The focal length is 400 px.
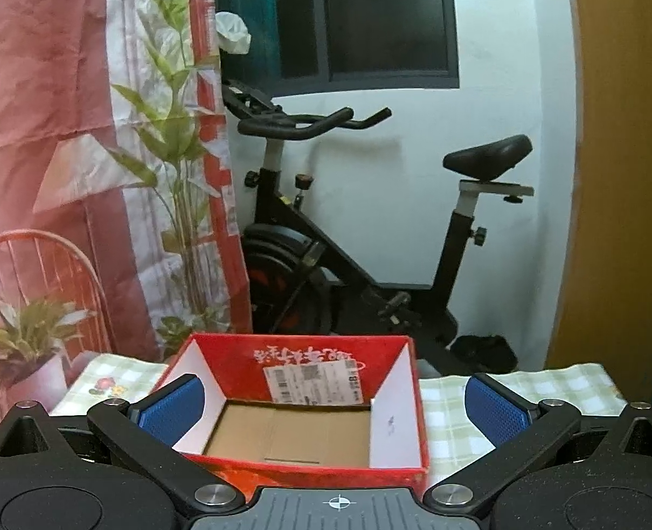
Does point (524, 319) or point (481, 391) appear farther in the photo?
point (524, 319)

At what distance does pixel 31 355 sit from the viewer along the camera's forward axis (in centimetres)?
57.3

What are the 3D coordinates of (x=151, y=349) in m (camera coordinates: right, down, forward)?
(-0.417, 0.198, 0.883)

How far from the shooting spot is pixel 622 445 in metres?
0.06

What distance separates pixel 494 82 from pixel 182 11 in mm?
946

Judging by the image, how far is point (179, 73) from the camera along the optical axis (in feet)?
2.84

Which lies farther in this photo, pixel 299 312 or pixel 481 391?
pixel 299 312

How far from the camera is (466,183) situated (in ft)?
3.30

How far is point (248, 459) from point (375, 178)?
1.08 m

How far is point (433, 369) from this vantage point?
1.22m

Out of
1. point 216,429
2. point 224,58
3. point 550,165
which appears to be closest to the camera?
point 216,429

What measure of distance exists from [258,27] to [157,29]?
0.87 metres

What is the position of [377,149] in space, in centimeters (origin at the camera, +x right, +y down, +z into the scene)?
(17.4, -39.6, 133.7)

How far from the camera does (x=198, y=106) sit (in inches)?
37.24

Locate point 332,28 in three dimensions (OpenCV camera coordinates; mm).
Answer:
(21, -911, 1360)

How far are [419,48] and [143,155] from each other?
102.7 cm

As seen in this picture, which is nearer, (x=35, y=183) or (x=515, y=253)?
(x=35, y=183)

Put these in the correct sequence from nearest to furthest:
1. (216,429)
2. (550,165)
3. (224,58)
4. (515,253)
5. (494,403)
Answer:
(494,403) < (216,429) < (550,165) < (515,253) < (224,58)

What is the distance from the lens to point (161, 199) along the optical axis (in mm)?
882

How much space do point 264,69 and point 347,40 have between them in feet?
1.25

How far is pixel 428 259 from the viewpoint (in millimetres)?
1393

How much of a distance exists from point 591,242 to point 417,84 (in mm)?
854

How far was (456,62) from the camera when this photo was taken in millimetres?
1213
